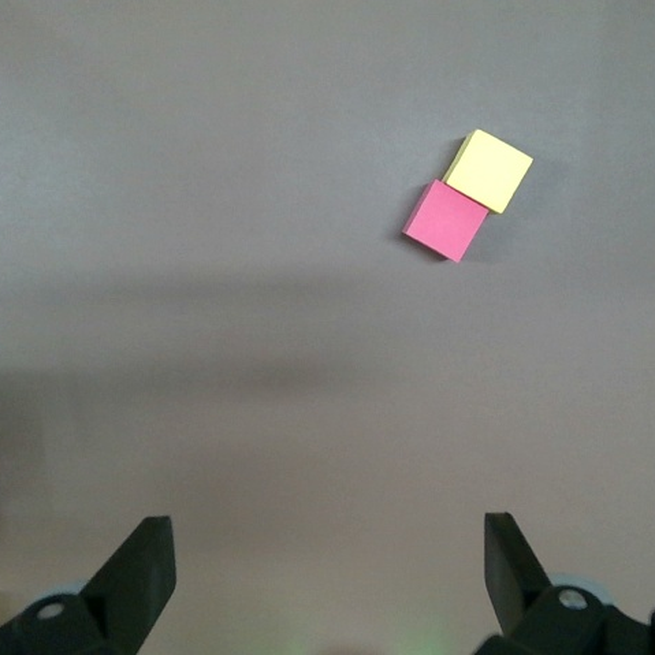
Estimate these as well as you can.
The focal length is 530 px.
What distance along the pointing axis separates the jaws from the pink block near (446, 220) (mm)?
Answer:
366 millimeters in the pointing direction.
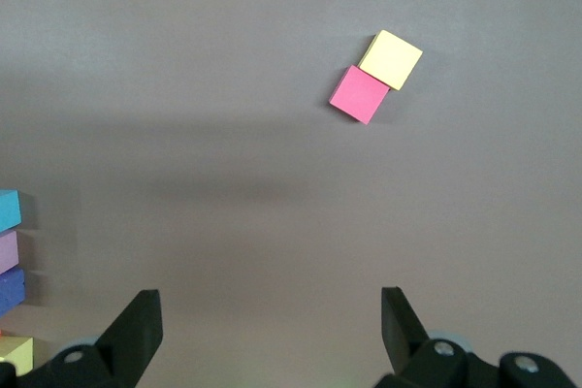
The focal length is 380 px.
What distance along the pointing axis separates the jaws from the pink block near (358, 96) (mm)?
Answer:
360 millimeters in the pointing direction.
